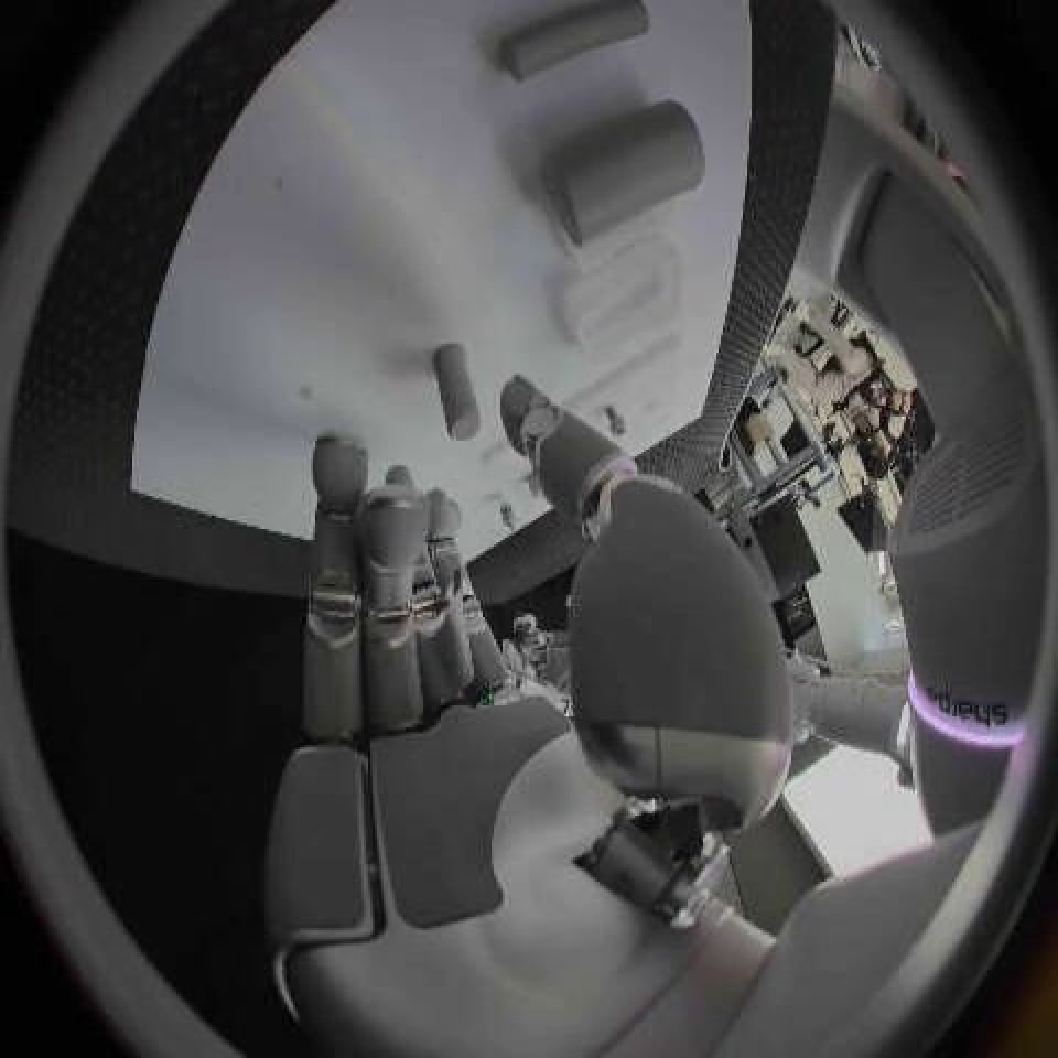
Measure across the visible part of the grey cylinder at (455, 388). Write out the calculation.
Actual size ≈ 4.3 cm
Edges: (446, 344), (467, 439)
Apparent size = √((467 − 446)² + (439 − 344)²) = 97 px
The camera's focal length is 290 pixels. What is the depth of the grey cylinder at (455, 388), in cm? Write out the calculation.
Depth = focal length × actual size / apparent size = 290 × 4.3 / 97 = 12.9 cm
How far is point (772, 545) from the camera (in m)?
0.959
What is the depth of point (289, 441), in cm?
13.5
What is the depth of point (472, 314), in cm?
13.0
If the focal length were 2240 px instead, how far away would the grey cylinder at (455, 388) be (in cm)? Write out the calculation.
Depth = focal length × actual size / apparent size = 2240 × 4.3 / 97 = 99.3 cm
